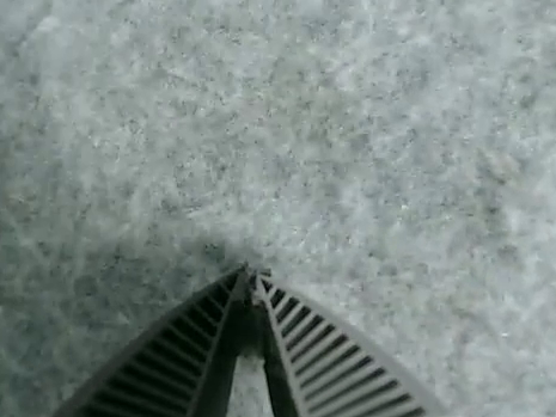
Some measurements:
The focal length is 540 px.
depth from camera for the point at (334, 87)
The point at (334, 87) sits about 13.6 cm away.
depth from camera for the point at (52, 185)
The point at (52, 185) sits about 13.9 cm away.
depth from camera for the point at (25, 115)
The point at (25, 115) sits about 14.1 cm away.
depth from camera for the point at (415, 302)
The point at (415, 302) sits about 13.0 cm away.
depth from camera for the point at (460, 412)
The point at (460, 412) sits about 12.7 cm away.
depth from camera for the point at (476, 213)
The point at (476, 213) sits about 13.1 cm away.
